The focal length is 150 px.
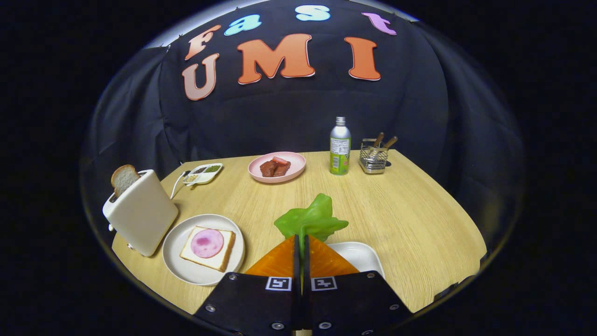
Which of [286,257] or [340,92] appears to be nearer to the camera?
[286,257]

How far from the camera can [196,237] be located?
0.747 ft

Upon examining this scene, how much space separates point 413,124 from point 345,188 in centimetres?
58.7

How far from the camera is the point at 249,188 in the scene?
461 mm

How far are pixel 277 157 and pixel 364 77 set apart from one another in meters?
0.595

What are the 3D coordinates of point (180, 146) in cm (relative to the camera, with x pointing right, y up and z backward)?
(-87.9, 22.7, -82.5)

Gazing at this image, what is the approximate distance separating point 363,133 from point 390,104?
0.753ft

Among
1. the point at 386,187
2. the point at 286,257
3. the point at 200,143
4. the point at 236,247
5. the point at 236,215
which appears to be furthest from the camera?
the point at 200,143

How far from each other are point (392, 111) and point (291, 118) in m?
0.510

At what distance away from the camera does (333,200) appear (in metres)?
0.381

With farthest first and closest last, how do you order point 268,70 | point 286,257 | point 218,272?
1. point 268,70
2. point 218,272
3. point 286,257

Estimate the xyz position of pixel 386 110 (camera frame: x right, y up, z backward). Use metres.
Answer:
(0.409, 0.359, -0.606)

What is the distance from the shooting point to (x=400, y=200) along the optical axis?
0.348m

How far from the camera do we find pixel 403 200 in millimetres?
347

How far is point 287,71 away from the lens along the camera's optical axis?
1.789ft

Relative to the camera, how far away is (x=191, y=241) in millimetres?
214

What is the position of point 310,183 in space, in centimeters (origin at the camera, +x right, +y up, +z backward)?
(2.5, -3.2, -47.2)

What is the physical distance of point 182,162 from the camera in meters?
0.875

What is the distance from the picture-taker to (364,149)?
48.4cm

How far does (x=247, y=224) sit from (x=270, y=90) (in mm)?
659

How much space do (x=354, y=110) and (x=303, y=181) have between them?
1.535 feet

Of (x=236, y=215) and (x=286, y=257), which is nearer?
(x=286, y=257)

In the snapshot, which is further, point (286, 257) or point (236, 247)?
point (236, 247)
